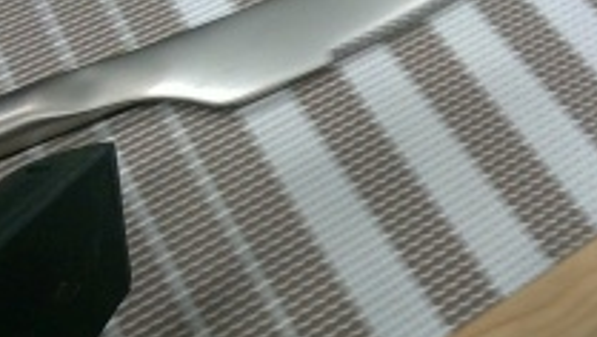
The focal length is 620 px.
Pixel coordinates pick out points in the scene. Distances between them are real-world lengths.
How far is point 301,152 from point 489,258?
0.041 meters

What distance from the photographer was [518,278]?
0.354ft

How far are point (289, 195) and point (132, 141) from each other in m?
0.033

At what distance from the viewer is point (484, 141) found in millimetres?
119

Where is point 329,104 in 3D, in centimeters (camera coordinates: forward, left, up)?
(12.5, -0.7, 1.3)

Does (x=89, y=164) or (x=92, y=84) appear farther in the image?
(x=92, y=84)

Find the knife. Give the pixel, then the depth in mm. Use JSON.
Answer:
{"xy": [189, 69], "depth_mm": 125}

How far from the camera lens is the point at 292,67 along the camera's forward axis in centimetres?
12.6

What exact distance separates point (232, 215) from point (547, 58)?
7.2 centimetres

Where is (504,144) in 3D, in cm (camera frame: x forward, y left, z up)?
(11.8, -4.1, 0.5)

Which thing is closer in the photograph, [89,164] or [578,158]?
[89,164]

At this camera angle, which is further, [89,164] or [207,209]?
[207,209]

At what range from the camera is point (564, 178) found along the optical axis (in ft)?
0.376

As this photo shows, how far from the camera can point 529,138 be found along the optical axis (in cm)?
11.8

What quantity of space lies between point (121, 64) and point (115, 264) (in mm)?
52

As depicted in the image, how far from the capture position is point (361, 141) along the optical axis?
12.1 centimetres

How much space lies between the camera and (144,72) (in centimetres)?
12.5

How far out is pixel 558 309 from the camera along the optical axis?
10.5 centimetres
